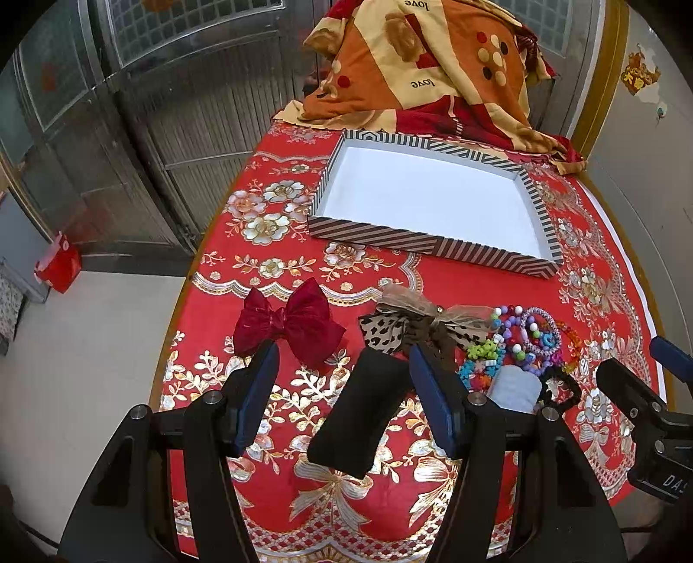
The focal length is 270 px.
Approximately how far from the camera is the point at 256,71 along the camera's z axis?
1.909 feet

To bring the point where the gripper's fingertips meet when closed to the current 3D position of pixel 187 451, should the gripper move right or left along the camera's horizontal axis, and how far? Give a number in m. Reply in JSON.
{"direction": "left", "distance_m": 0.041}

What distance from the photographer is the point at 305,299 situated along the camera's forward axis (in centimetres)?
25.0

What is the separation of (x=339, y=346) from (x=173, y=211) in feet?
4.095

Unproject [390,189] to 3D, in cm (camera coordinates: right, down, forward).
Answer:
(6.9, -13.5, 36.5)

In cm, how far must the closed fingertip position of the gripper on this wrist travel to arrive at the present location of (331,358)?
11.9

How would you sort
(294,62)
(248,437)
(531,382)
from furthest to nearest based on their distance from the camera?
1. (294,62)
2. (531,382)
3. (248,437)

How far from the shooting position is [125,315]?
116.6cm

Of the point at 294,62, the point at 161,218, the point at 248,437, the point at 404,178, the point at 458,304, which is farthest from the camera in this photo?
the point at 161,218

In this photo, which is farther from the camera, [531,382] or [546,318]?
[546,318]

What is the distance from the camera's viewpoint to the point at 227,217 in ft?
1.075

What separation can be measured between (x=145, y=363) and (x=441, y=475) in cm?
140.3

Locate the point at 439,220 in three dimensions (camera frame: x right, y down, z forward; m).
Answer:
(0.128, -0.083, 0.332)

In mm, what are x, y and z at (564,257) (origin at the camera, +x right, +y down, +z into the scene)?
(341, -40, 305)

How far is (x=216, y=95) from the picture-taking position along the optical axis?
0.638m

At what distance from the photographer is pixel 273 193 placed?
0.370 metres

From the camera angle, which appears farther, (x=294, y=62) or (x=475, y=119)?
(x=294, y=62)

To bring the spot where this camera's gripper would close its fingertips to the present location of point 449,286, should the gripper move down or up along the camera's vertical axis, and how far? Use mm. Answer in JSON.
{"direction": "up", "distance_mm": 31}

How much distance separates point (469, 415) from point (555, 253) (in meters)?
0.329

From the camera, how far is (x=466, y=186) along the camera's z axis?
1.235 ft

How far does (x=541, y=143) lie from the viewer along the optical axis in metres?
0.441

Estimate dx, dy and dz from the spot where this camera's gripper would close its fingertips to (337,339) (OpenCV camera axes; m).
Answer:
(-0.004, 0.014, 0.096)

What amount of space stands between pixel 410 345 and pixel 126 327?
1.583 metres

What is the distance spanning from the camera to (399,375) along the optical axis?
0.206 m

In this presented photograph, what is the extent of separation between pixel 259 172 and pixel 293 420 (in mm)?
361

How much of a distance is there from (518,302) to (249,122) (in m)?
0.902
